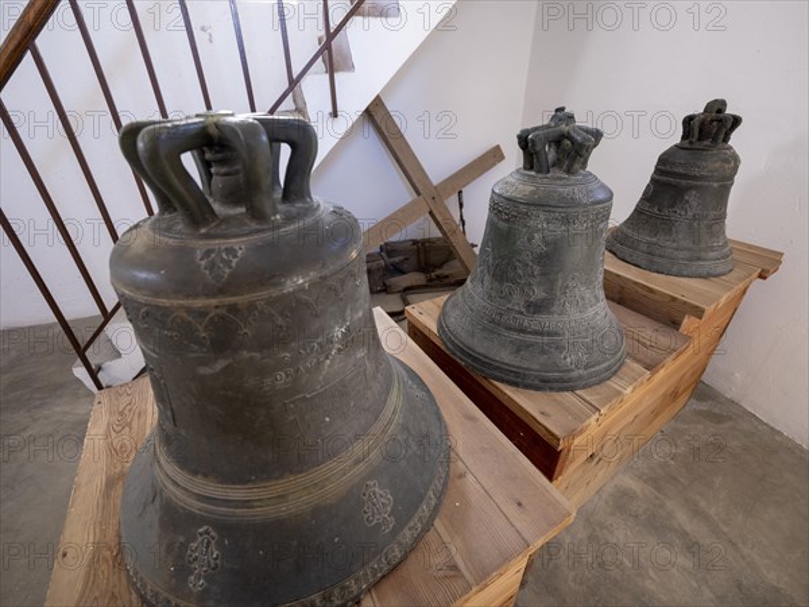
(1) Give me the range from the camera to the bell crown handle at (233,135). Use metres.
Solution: 0.641 m.
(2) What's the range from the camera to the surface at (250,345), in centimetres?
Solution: 70.0 cm.
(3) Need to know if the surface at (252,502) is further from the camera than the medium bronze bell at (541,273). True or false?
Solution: False.
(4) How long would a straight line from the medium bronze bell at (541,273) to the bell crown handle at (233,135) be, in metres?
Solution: 0.821 m.
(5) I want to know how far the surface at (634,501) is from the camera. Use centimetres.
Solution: 177.5 cm.
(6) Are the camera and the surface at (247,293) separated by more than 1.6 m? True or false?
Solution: False.
